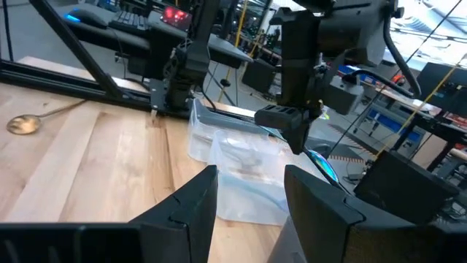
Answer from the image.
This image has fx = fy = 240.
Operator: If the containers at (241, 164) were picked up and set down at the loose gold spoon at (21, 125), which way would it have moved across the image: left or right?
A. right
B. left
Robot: B. left
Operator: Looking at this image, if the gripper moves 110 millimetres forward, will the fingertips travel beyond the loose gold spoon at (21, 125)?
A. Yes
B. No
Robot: B. No
